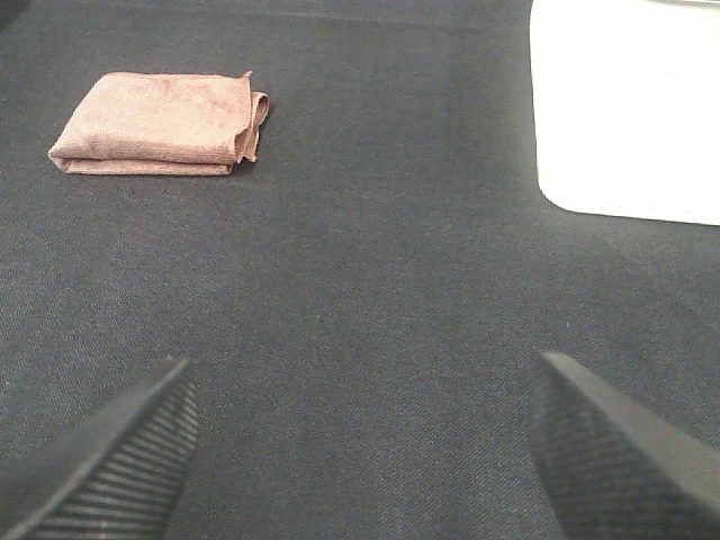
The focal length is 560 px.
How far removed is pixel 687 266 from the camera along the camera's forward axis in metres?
0.45

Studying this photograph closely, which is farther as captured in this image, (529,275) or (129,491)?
(529,275)

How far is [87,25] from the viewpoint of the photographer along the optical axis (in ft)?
2.21

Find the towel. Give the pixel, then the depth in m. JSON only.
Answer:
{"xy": [162, 123], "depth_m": 0.516}

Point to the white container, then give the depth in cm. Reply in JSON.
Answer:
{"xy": [623, 107], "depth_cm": 55.3}

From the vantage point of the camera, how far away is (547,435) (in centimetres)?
11.1

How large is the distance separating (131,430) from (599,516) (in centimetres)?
7.6

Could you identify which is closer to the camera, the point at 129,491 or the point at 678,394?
the point at 129,491

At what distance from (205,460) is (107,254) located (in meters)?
0.20

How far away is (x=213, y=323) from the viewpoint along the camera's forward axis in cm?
41.6

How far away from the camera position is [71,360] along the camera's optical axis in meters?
0.40

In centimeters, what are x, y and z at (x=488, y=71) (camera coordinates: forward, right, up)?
(61.1, 13.9, 19.4)

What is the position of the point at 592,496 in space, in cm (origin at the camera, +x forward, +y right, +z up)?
(9.5, 3.9, -4.1)

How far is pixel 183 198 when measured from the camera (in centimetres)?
49.5

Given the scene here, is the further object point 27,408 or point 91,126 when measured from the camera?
point 91,126

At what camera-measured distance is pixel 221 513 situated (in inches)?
13.18

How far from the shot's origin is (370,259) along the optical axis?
453 mm

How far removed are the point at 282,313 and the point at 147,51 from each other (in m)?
0.39

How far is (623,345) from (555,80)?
297 millimetres
